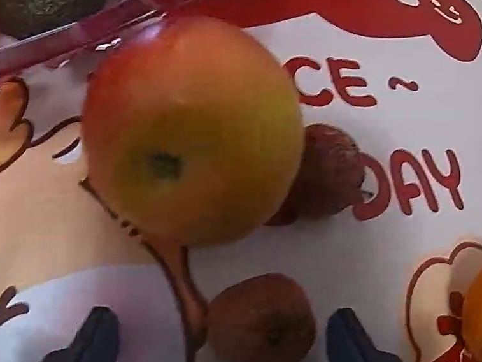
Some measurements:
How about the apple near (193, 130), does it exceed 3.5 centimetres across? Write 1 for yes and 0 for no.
1
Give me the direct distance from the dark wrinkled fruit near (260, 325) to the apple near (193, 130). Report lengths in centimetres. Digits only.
5.5
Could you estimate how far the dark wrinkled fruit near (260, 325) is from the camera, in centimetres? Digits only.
10.5
